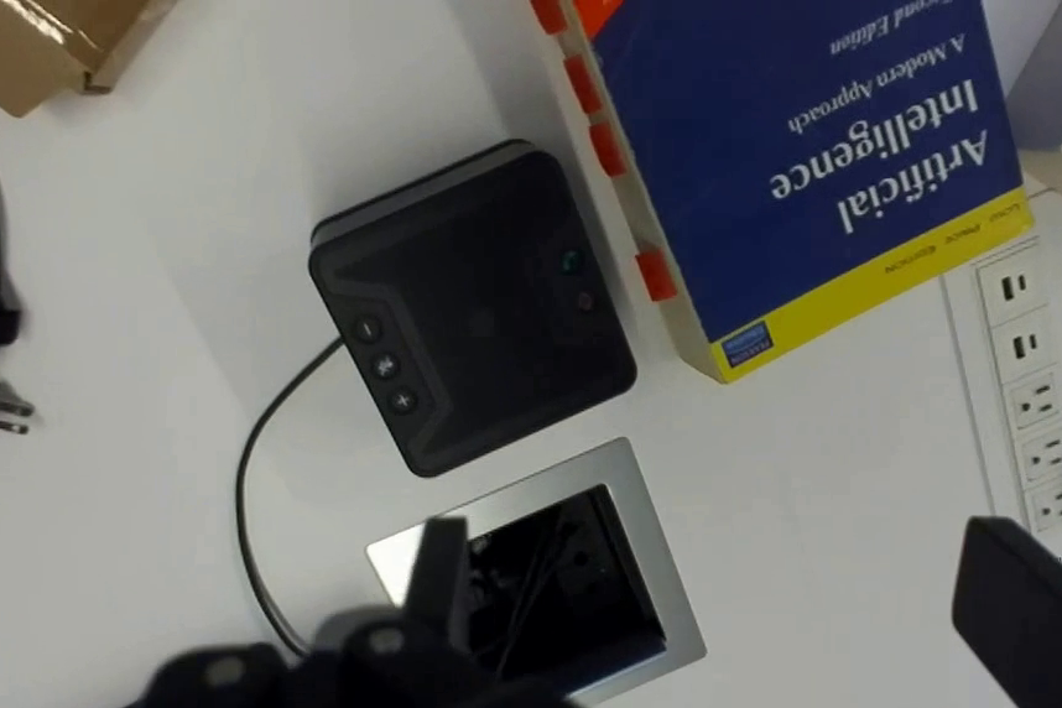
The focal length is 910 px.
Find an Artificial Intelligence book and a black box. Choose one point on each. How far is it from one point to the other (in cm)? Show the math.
Artificial Intelligence book: at (831, 162), depth ≈ 44.3 cm
Black box: at (478, 311), depth ≈ 41.0 cm
Gap across the image ≈ 18.7 cm
Depth gap = 44.3 - 41.0 = 3.3 cm
Total distance = √(gap across the image² + depth gap²) = √(18.7² + 3.3²) = 19.0 cm
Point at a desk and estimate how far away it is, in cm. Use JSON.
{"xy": [150, 534], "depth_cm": 49.0}
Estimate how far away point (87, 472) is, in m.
0.472
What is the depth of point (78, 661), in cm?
50.9
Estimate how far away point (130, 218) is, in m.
0.436
